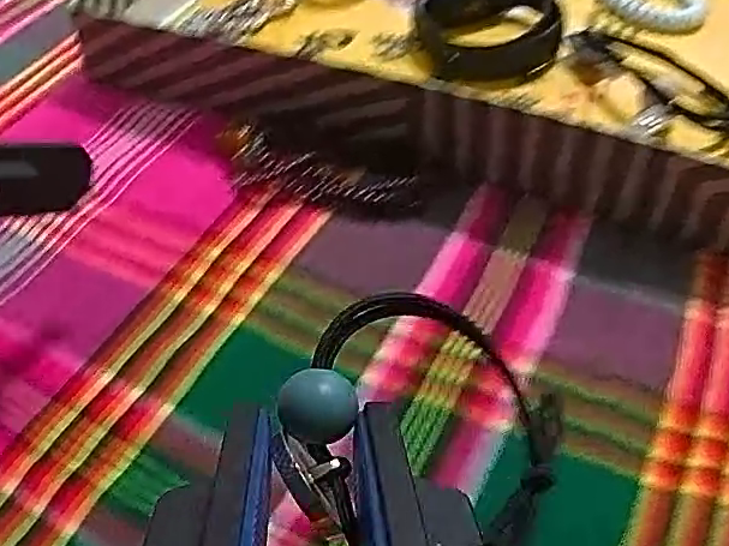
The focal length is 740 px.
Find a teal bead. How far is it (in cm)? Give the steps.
Position in the image: (312, 403)
Endpoints: (276, 406), (358, 406)
Size in pixels = 358 − 276 = 82 px
True size ≈ 1.3 cm
Depth = focal length × true size ÷ size in pixels = 740 × 1.3 ÷ 82 = 11.7 cm
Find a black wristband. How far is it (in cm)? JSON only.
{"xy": [466, 3], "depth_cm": 29.5}
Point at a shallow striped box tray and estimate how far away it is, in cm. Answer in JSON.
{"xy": [706, 203], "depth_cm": 19.7}
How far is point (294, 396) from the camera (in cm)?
11.9
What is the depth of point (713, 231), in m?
0.202
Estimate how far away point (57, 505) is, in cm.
16.4
